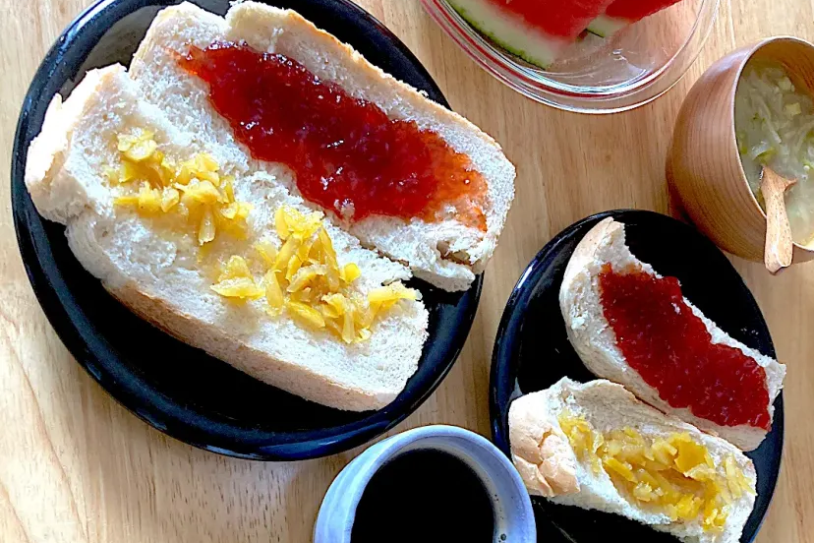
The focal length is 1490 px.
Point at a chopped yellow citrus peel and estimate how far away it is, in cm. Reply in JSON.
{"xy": [282, 259], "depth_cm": 71.1}
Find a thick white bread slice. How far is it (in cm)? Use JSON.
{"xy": [180, 270], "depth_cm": 69.0}
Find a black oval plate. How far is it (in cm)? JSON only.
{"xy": [136, 342], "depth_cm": 69.8}
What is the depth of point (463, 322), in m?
0.771
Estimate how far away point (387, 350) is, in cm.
74.1
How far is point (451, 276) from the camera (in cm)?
76.0
